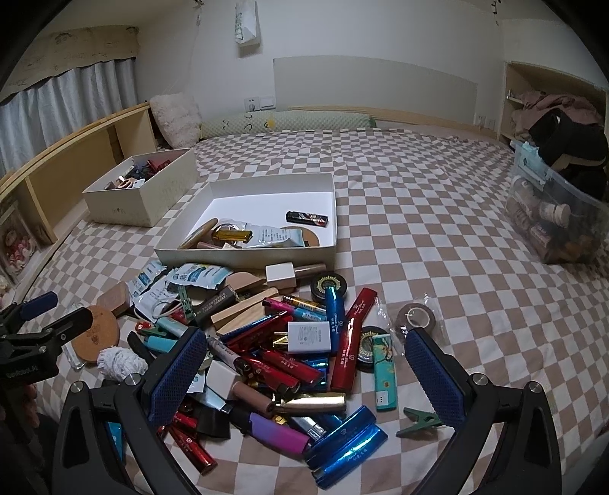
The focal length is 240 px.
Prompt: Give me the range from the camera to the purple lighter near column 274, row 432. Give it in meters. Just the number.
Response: 0.171

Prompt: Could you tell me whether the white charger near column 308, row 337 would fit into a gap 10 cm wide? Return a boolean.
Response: True

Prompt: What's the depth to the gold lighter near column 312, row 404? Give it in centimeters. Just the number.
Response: 19.6

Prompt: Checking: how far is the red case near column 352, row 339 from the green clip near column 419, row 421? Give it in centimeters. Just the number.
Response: 11.5

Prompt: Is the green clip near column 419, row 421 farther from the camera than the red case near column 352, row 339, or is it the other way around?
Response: red case

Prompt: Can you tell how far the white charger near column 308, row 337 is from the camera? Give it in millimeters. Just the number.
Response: 242

